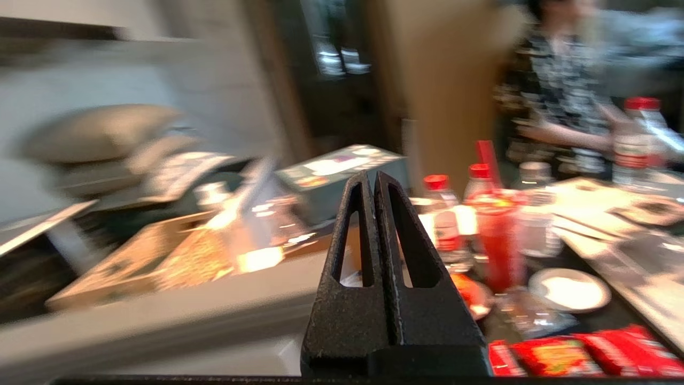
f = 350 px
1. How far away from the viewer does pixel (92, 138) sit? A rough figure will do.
128 cm
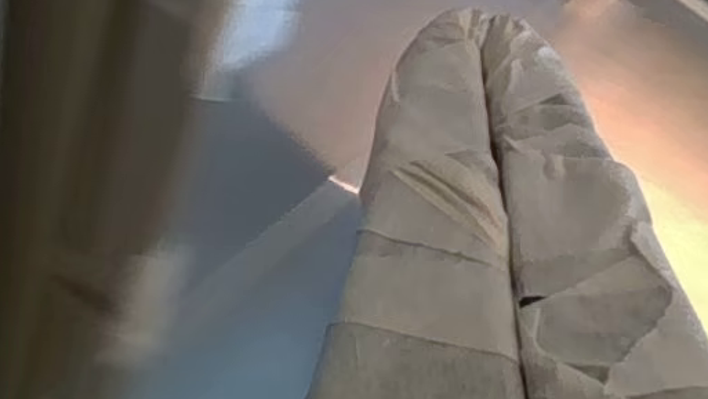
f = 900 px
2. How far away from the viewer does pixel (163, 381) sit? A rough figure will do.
58 cm
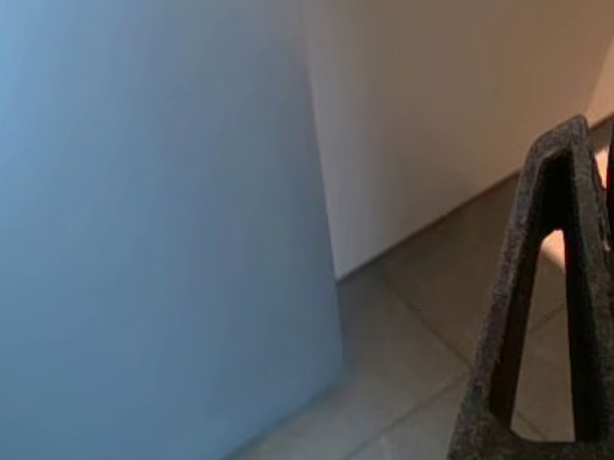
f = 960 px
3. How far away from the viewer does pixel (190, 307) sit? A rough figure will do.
96 cm
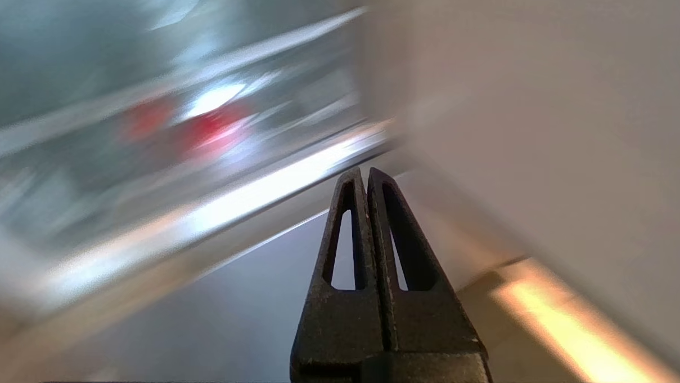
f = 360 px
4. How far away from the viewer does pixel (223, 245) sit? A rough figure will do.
50 cm
